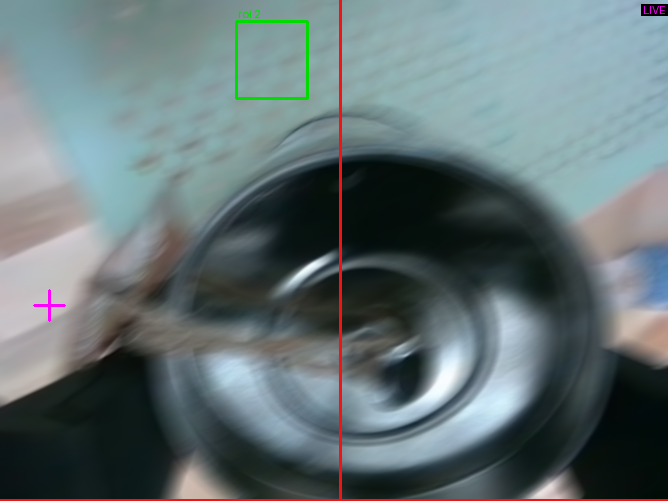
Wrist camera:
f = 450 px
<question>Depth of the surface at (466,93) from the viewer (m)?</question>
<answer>0.206 m</answer>
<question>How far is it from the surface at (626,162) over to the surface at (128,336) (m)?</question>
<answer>0.262 m</answer>
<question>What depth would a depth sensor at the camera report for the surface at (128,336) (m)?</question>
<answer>0.076 m</answer>
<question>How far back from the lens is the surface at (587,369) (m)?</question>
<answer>0.079 m</answer>
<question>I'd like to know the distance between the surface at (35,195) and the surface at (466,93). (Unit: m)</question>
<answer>0.251 m</answer>
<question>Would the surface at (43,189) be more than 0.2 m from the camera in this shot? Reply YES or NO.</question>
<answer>YES</answer>
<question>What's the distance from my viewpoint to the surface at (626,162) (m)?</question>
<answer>0.244 m</answer>
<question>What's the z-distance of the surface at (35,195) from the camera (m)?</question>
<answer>0.266 m</answer>
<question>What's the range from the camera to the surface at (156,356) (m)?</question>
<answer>0.075 m</answer>
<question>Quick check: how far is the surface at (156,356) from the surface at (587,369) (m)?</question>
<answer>0.074 m</answer>
